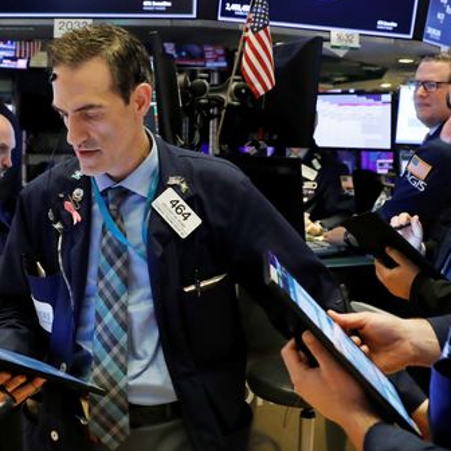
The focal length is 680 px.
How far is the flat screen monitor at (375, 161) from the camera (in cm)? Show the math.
Edge pixels: (360, 162), (394, 162)
Actual size ≈ 33.0 cm
Size in pixels = 394 - 360 = 34 px
Distance = focal length * actual size / size in pixels = 680 * 33.0 / 34 = 660.0 cm
